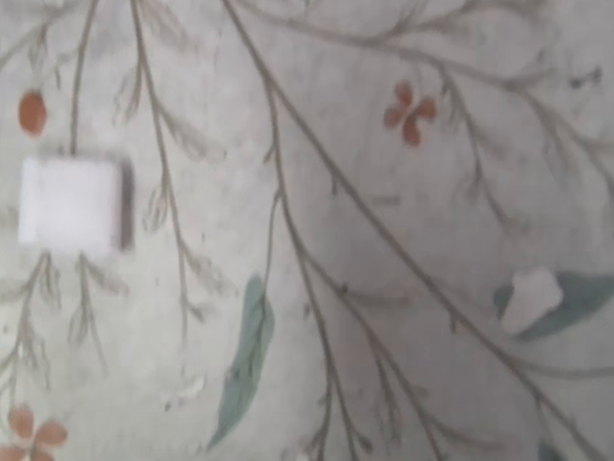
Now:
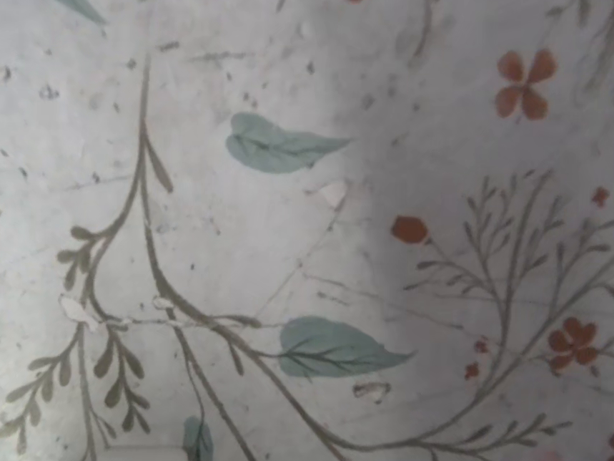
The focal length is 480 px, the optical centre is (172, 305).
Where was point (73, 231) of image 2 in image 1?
out of view
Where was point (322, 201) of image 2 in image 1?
out of view
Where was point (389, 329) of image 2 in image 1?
out of view
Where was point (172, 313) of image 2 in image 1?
out of view
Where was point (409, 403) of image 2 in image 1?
out of view
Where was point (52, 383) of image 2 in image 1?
out of view
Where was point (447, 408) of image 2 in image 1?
out of view
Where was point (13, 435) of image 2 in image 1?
out of view
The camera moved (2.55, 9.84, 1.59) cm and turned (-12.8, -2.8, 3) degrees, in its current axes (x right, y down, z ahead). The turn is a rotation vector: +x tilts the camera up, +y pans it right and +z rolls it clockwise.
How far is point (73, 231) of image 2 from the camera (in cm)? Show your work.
Match in image 1: out of view, so can't triangulate
Depth ≈ 10.4 cm
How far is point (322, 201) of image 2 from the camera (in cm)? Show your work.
Match in image 1: out of view, so can't triangulate
Depth ≈ 10.5 cm
